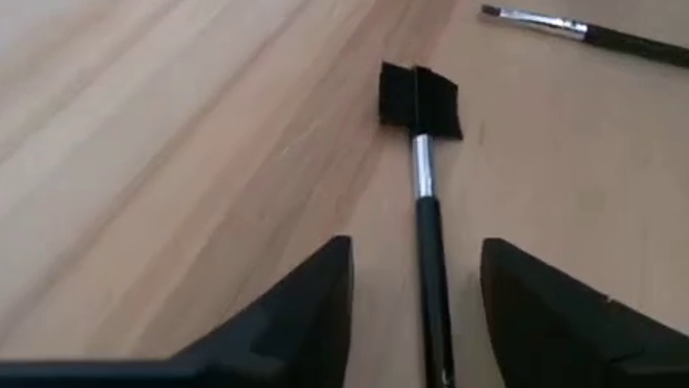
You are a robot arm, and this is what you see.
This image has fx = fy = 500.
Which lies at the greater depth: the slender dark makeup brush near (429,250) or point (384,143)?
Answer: The more distant is point (384,143).
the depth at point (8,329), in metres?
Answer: 0.101 m from the camera.
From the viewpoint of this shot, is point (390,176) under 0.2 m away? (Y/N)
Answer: Y.
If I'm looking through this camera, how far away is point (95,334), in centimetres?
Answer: About 10.0 cm from the camera.
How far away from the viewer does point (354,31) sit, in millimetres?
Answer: 167 mm, roughly.
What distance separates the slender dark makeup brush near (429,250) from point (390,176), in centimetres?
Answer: They're about 2.4 cm apart.
